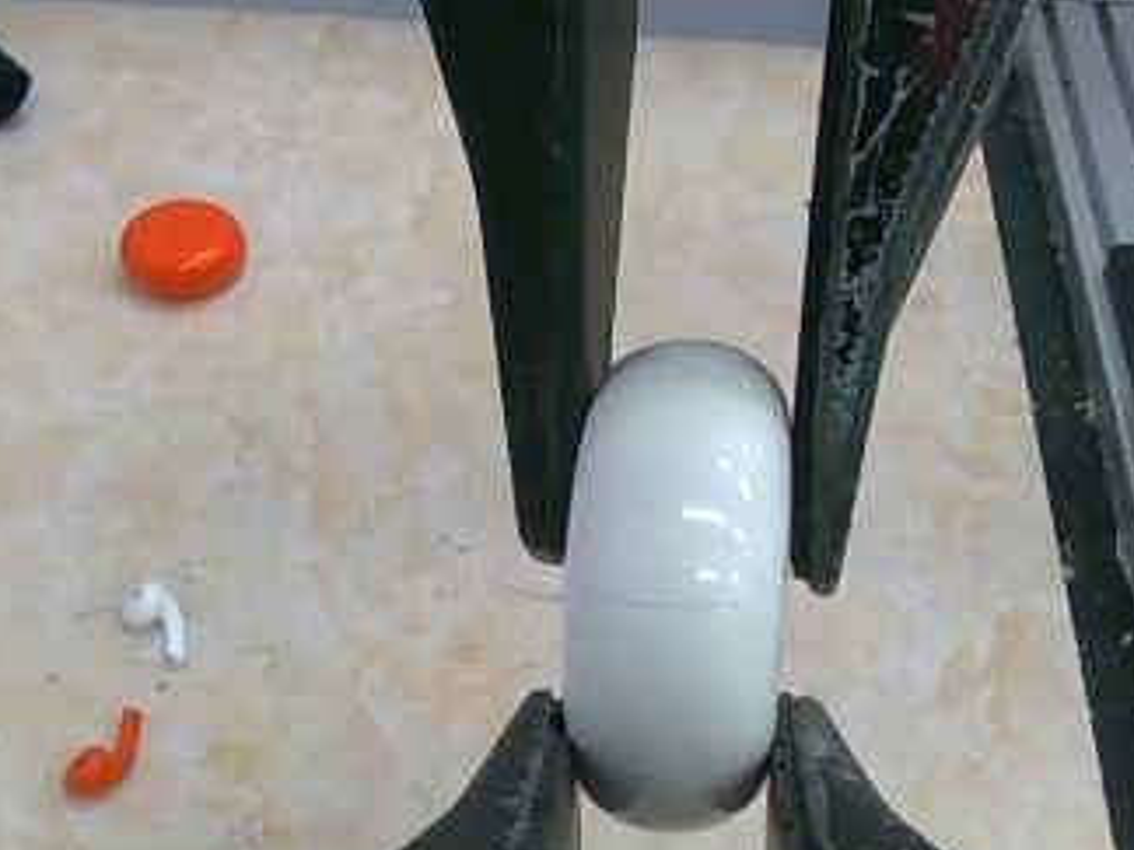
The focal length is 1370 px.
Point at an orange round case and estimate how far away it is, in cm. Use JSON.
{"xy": [183, 250], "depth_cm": 54.4}
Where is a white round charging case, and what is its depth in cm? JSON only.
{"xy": [680, 585], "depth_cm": 12.3}
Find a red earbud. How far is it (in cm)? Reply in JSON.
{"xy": [99, 753], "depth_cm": 41.3}
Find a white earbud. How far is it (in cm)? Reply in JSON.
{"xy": [152, 610], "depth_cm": 45.0}
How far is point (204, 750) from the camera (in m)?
0.428
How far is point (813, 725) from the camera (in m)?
0.142
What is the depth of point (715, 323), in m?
0.564
